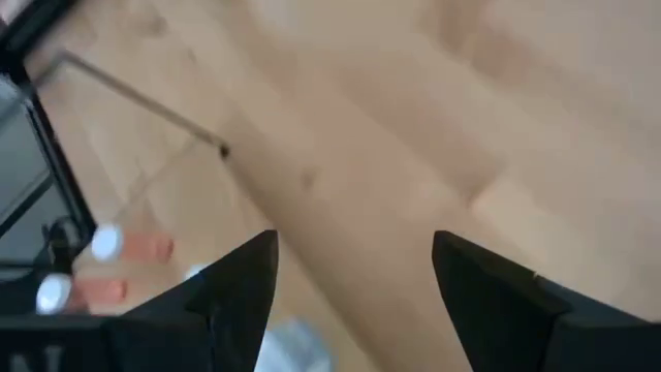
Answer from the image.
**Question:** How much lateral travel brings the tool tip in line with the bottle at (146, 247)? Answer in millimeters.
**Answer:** left by 171

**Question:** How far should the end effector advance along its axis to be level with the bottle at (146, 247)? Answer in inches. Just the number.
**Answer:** 6.1

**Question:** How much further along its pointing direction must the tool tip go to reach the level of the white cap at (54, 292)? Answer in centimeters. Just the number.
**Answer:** 12.0

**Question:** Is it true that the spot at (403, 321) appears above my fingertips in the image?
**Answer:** No

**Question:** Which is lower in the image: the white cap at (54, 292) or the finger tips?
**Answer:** The white cap at (54, 292)

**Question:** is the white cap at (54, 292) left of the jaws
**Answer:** Yes

